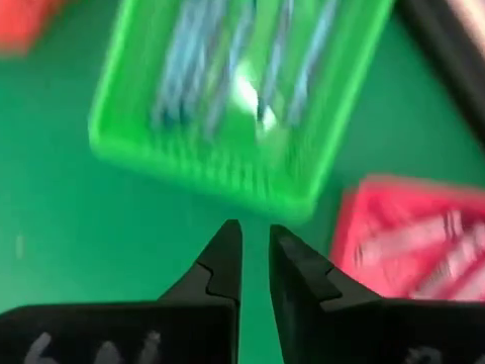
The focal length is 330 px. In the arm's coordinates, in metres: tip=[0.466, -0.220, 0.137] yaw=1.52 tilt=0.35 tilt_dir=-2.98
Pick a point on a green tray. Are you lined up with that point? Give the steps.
Green tray: pixel (241, 91)
Spot straight below the gripper: (252, 208)
Error right in the image ≈ -0.007 m
Error up in the image ≈ 0.072 m
Image right, in the arm's axes = (cos(yaw), sin(yaw)) = (cos(1.52), sin(1.52)) = (0.051, 0.999)
Image up, in the arm's axes = (-sin(yaw), cos(yaw)) = (-0.999, 0.051)
Move = error right × image right + error up × image up = -0.007 × (0.051, 0.999) + 0.072 × (-0.999, 0.051) = (-0.072, -0.003) m
New position = tip + move = (0.466, -0.220) + (-0.072, -0.003) = (0.394, -0.223) m
Distance to move = √((-0.072)² + (-0.003)²) = 0.072 m
Lined up (within 0.02 m)? 0.072 ≥ 0.02, so no
